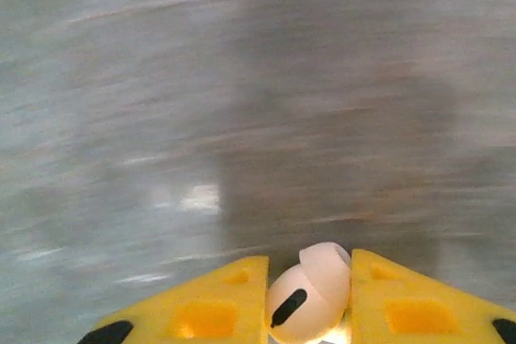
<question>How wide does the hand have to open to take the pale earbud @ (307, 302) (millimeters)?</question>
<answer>14</answer>
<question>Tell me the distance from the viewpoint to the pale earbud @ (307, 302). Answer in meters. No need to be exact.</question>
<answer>0.08</answer>
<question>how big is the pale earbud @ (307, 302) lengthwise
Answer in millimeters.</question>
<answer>22</answer>
